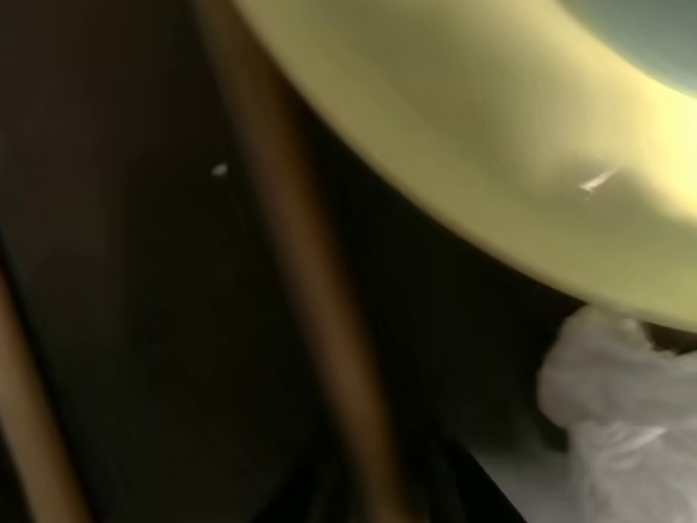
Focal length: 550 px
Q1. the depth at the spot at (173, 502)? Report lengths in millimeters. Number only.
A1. 98

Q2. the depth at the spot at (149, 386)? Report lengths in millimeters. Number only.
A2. 97

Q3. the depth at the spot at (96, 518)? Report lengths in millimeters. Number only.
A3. 99

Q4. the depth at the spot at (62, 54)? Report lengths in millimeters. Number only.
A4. 93

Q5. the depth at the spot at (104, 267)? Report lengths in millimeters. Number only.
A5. 95

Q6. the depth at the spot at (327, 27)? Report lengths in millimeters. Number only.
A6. 86

